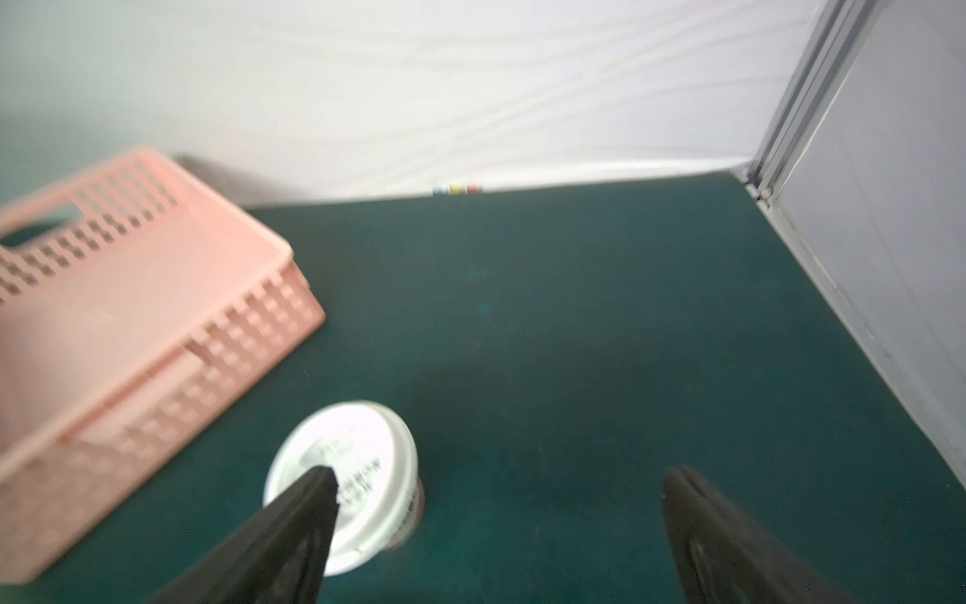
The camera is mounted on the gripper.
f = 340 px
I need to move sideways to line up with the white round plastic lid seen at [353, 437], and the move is three inches left.
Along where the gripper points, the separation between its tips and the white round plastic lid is three inches.
